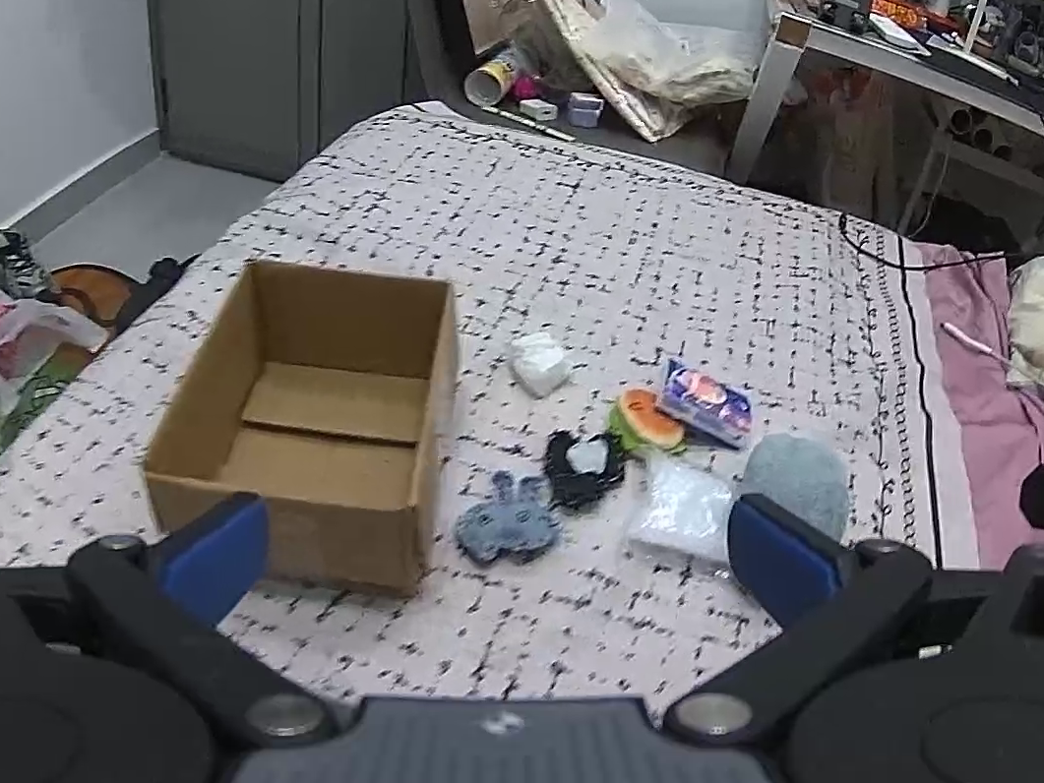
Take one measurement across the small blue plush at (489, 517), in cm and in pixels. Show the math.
Real span ≈ 6.0 cm
Opposite edges: (455, 521), (549, 511)
Span in pixels = √((549 - 455)² + (521 - 511)²) = 95 px
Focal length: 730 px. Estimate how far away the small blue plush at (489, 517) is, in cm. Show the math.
Distance from the camera = focal length × real span / span in pixels = 730 × 6.0 / 95 = 46.1 cm
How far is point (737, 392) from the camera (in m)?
0.563
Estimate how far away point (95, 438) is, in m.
0.471
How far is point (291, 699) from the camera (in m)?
0.061
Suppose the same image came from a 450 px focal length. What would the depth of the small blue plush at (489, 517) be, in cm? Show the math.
Distance from the camera = focal length × real span / span in pixels = 450 × 6.0 / 95 = 28.4 cm
